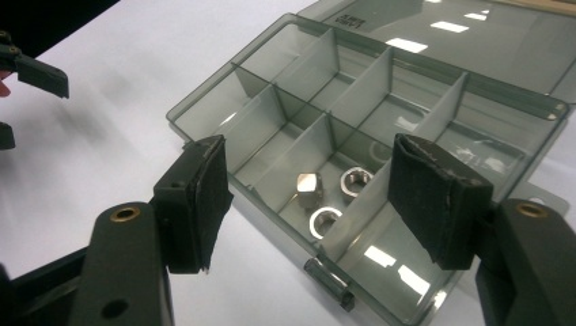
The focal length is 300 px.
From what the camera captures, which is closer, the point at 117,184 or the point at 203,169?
the point at 203,169

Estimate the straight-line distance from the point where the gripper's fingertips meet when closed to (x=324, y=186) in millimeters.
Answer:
84

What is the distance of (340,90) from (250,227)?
0.128m

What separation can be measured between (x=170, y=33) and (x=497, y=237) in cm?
39.1

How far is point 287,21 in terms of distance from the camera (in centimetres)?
24.0

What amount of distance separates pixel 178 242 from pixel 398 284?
125 mm

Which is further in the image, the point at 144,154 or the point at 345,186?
the point at 144,154

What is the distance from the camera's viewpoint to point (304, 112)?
19.5 cm

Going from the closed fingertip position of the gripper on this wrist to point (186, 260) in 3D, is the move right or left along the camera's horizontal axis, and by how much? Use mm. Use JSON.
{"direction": "left", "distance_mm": 34}

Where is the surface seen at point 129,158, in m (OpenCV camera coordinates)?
(-0.139, -0.004, 0.259)

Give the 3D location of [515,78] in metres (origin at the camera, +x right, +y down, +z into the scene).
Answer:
(0.157, -0.058, 0.202)

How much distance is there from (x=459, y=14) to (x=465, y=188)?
0.248 metres

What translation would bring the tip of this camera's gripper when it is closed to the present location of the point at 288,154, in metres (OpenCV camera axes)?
(-0.008, -0.011, 0.054)

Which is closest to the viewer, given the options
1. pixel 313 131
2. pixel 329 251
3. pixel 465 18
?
pixel 329 251

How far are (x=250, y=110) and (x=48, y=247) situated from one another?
19.4cm

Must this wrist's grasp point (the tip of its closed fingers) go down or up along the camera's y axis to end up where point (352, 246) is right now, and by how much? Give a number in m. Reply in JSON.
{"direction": "down", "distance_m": 0.042}

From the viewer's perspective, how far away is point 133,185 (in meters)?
0.240

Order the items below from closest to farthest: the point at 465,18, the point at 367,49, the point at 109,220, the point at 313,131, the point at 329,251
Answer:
1. the point at 109,220
2. the point at 329,251
3. the point at 313,131
4. the point at 367,49
5. the point at 465,18

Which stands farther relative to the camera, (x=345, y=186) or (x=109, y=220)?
(x=345, y=186)

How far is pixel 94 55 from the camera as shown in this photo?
381mm

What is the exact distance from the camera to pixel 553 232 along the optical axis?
60 mm

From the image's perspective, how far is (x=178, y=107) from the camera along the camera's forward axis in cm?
21.0

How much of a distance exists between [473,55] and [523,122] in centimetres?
7.1

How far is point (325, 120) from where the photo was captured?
0.176 m

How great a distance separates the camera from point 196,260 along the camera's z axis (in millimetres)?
75

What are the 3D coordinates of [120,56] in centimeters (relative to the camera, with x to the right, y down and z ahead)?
(-20.6, -13.1, 36.1)

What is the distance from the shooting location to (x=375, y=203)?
165 mm
